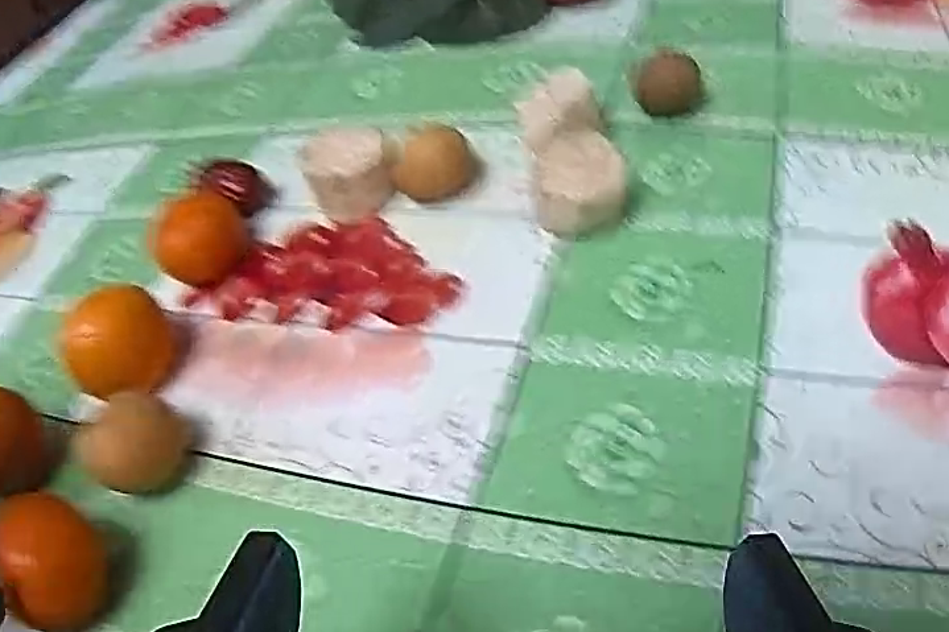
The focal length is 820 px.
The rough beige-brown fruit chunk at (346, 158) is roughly 26 millimeters across.
